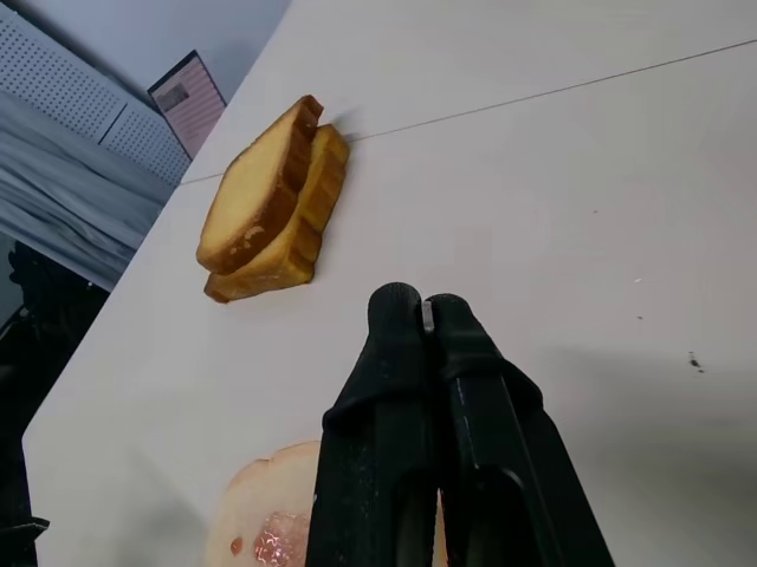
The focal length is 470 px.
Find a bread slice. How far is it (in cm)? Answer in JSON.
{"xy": [253, 206], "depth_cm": 30.5}
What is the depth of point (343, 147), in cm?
33.2
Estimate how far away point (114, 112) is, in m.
1.232
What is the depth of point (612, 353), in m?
0.151
